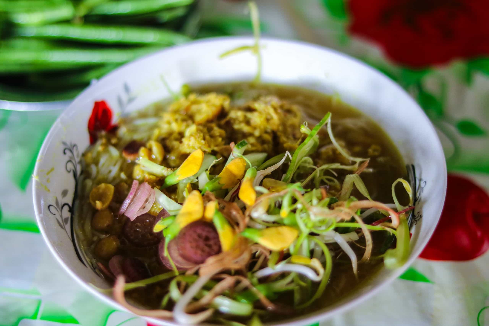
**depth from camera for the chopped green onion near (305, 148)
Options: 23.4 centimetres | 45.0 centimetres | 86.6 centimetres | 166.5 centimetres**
23.4 centimetres

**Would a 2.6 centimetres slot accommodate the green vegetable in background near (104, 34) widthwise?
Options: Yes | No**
Yes

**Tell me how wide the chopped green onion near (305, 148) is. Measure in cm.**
0.6 centimetres

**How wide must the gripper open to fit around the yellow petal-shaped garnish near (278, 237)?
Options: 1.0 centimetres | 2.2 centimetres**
1.0 centimetres

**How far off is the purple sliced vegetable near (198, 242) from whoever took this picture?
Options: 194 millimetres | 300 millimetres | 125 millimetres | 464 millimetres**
194 millimetres

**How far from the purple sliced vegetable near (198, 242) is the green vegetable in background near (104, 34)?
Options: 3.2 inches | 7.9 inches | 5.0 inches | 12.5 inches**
7.9 inches

